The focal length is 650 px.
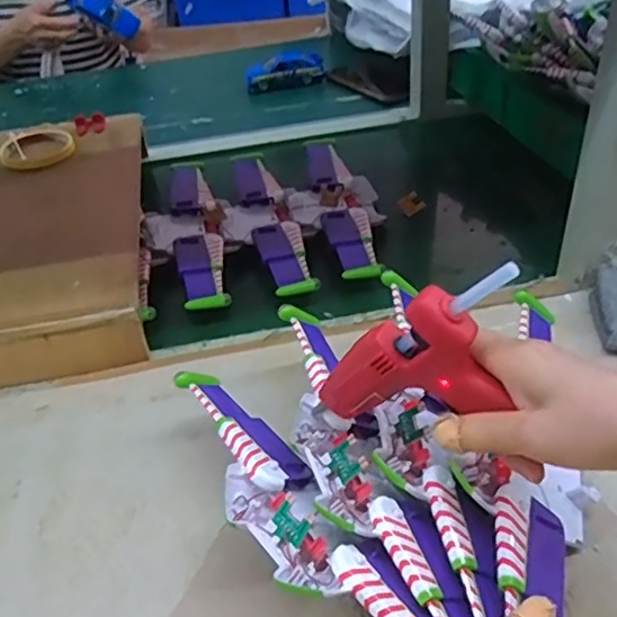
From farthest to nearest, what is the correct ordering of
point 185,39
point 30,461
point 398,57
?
point 185,39 → point 398,57 → point 30,461

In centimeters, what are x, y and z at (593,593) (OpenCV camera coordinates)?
(17.8, 17.8, 40.7)

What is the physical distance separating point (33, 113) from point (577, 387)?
105.9cm

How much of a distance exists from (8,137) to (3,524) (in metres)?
0.543

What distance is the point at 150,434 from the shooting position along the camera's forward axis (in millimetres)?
528

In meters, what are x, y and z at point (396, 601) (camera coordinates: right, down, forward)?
(0.048, 0.161, 0.358)

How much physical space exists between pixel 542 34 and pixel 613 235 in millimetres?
393

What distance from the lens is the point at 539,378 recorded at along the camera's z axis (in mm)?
326

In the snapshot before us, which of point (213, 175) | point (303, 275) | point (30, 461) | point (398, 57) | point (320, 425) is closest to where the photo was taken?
point (320, 425)

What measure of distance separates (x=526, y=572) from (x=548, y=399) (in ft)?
0.366

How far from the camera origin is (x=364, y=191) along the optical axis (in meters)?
0.793

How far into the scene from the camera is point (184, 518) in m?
0.462

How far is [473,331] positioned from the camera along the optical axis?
1.134 ft

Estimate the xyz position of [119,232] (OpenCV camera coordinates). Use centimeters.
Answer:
(-19.1, -7.7, 66.1)

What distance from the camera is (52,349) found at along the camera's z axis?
57.0 centimetres

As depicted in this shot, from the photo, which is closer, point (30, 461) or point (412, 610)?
point (412, 610)

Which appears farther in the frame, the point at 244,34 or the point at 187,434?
the point at 244,34

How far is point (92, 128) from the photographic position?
867mm

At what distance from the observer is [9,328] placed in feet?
1.823

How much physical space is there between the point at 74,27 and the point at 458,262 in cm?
82.2

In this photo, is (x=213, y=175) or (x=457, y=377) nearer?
(x=457, y=377)

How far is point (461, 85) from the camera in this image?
0.996 m

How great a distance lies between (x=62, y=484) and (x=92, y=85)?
3.100 feet
